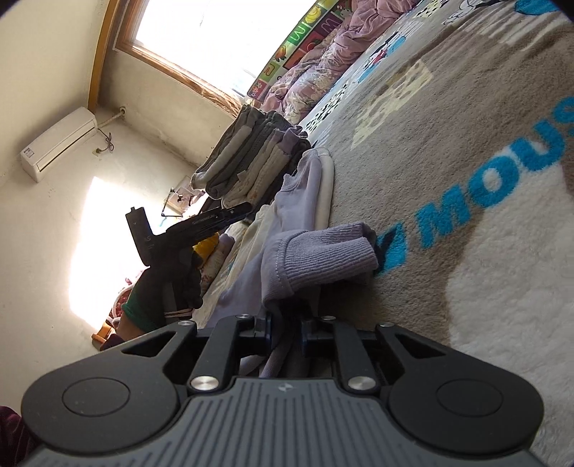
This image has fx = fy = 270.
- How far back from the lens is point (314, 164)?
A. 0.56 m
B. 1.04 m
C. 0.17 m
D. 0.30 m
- D.
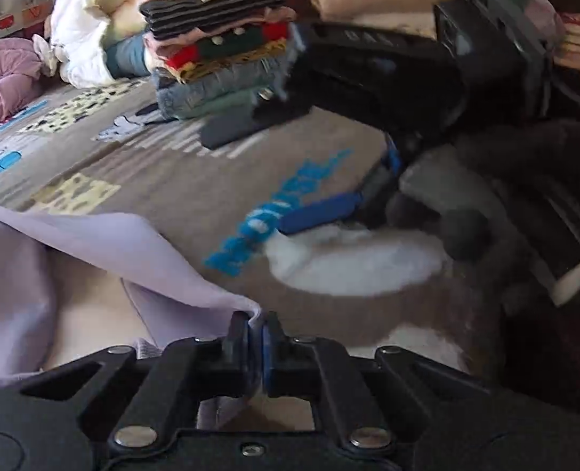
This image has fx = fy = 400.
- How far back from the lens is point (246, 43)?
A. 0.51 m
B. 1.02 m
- A.
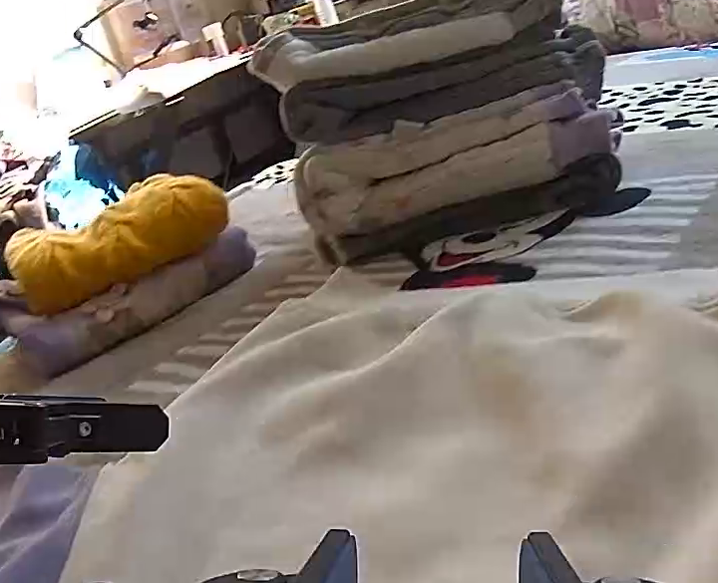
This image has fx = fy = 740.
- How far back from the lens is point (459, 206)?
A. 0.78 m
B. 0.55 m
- B.
